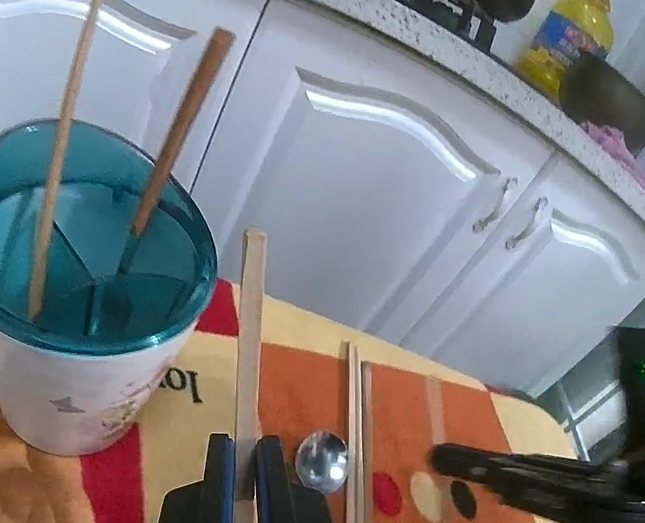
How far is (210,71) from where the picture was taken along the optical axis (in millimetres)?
206

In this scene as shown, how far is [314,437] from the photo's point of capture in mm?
285

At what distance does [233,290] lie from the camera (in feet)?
1.256

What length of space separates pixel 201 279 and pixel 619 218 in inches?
30.42

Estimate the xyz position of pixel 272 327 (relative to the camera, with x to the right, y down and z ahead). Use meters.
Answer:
(-0.040, 0.053, 0.369)

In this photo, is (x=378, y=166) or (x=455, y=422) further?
(x=378, y=166)

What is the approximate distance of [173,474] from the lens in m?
0.239

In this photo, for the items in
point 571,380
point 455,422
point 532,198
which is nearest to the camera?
point 455,422

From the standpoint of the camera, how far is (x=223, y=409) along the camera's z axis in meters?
0.290

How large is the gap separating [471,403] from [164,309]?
1.080ft

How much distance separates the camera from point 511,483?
195 millimetres

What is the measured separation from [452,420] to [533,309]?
0.525 metres

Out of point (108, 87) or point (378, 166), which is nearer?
point (108, 87)

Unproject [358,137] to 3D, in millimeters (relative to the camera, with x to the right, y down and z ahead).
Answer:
(50, -163, 606)

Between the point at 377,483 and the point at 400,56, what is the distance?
47.4 centimetres

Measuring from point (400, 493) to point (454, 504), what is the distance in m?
0.054

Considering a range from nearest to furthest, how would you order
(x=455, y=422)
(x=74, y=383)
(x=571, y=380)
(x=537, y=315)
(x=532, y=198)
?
(x=74, y=383), (x=455, y=422), (x=532, y=198), (x=537, y=315), (x=571, y=380)

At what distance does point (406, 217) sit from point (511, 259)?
0.211 metres

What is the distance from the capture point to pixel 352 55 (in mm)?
535

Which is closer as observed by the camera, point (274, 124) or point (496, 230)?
point (274, 124)

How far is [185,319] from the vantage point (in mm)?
181

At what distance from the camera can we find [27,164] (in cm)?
19.2

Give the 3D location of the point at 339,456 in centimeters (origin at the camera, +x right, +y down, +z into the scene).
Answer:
(1.4, 12.2, 27.9)
